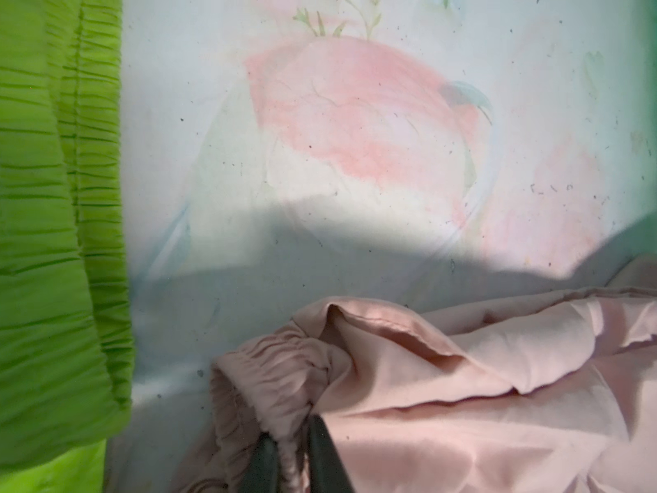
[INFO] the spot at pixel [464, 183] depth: 8.3 inches.
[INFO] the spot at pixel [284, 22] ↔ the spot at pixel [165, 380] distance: 6.6 inches.
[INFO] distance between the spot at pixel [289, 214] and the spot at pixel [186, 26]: 3.4 inches.
